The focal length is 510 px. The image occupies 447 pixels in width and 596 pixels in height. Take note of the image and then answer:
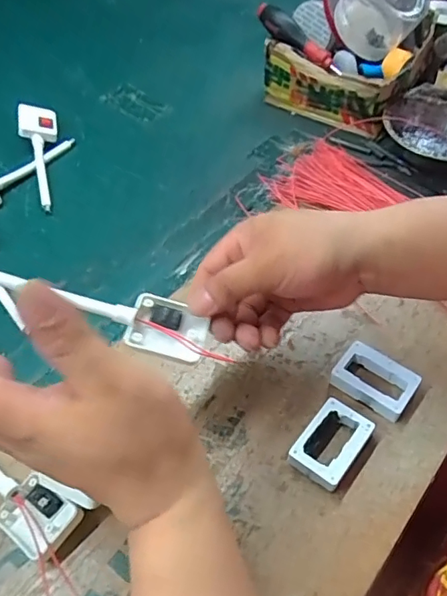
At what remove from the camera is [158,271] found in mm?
479

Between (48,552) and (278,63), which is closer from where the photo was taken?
(48,552)

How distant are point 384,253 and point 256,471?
174 mm

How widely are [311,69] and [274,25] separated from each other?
0.072 m

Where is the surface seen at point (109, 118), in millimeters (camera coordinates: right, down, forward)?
(-127, -207, 638)

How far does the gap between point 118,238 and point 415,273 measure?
0.297m

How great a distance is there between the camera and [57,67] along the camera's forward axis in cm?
71.1

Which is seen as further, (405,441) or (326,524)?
(405,441)

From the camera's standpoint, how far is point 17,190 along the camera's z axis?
1.818 feet

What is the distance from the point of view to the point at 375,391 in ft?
1.196

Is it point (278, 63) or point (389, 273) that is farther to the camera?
point (278, 63)

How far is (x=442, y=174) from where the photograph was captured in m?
0.548

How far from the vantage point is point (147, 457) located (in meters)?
0.234

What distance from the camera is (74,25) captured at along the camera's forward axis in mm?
765

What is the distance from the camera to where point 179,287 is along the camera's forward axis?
46.8 centimetres

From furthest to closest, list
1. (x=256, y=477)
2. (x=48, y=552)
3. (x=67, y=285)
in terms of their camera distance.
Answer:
(x=67, y=285)
(x=256, y=477)
(x=48, y=552)

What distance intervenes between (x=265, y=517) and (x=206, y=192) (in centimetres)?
34.7

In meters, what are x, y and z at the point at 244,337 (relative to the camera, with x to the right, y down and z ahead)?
(0.017, 0.028, 0.334)

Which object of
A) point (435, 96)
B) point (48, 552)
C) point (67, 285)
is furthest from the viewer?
point (435, 96)

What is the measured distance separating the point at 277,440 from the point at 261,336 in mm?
85

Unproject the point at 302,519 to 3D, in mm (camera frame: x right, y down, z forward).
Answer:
(55, 150, 325)

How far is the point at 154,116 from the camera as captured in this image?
63.9cm

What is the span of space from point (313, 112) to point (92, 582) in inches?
21.05
